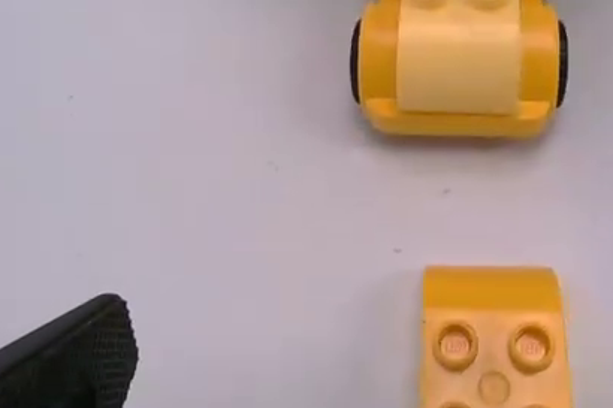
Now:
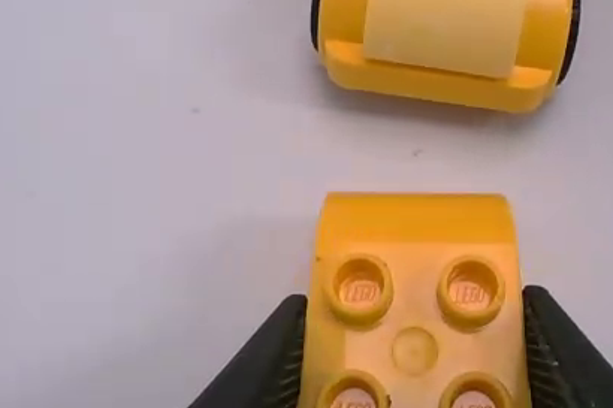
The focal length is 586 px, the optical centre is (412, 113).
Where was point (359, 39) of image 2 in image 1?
[393, 96]
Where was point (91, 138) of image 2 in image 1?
[192, 189]
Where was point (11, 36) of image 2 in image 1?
[119, 112]
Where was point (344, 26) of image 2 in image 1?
[380, 87]
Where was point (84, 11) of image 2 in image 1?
[171, 84]
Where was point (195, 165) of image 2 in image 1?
[274, 204]
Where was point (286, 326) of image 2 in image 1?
on the gripper
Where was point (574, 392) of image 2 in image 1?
on the gripper
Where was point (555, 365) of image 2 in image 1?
on the gripper
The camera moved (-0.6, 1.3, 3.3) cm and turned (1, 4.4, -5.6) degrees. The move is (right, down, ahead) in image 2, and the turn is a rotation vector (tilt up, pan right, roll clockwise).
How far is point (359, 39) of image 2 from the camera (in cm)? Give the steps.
Same point in image 1: (393, 96)
Lens distortion: small
Corrected for the turn = (393, 96) rotated by (-1, -4.4, 5.6) degrees = (349, 102)
Shift in y = 102 - 39 = 63 px
Pixels from centre = 102 - 113 = -11 px
Depth = (focal length * move down - pixels from centre * move ahead) / shift = (586 * 1.3 - (-11) * 3.3) / 63 = (761.8 - (-36.3)) / 63 = 798.1 / 63 = 12.7 cm
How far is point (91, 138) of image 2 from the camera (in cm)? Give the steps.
Same point in image 1: (192, 189)
Lens distortion: small
Corrected for the turn = (192, 189) rotated by (-1, -4.4, 5.6) degrees = (131, 177)
Shift in x = 131 - 91 = 40 px
Pixels from centre = 131 - 412 = -281 px
Depth = (focal length * move right - pixels from centre * move ahead) / shift = (586 * (-0.6) - (-281) * 3.3) / 40 = (-351.6 - (-927.3)) / 40 = 575.7 / 40 = 14.4 cm
